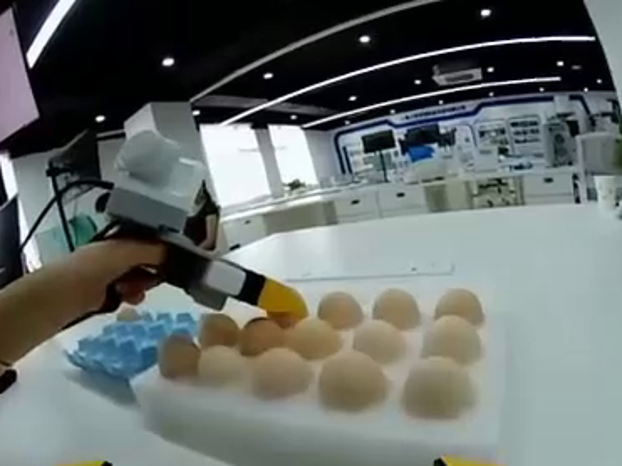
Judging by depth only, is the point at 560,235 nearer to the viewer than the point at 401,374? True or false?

False

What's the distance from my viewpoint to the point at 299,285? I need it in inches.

23.3 inches

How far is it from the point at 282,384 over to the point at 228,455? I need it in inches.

2.5 inches

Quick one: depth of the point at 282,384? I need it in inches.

8.3 inches

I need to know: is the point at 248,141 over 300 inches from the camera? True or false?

False

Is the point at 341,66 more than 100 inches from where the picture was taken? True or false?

True

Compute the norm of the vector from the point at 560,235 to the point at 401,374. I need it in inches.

22.2 inches

